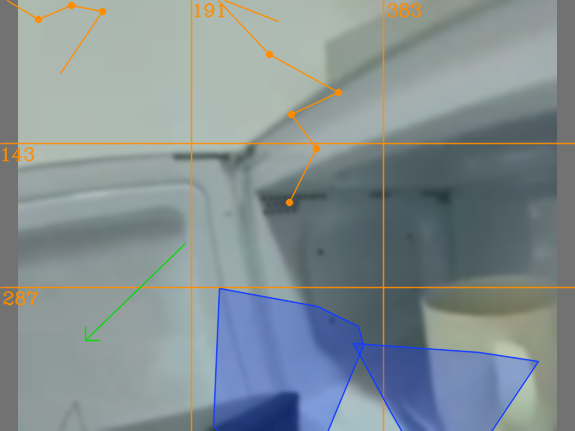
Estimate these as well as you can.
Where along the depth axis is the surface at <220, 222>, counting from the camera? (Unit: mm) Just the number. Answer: 229
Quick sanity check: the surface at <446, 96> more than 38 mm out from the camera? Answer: yes
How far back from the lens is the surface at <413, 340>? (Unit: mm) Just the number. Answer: 287
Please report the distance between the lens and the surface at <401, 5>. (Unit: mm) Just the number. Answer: 1201
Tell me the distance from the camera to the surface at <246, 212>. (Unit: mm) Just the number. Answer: 237
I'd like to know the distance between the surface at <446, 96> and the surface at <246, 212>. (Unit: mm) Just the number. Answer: 171
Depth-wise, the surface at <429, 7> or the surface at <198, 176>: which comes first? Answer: surface at <198, 176>
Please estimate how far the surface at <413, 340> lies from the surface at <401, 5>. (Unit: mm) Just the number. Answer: 1445
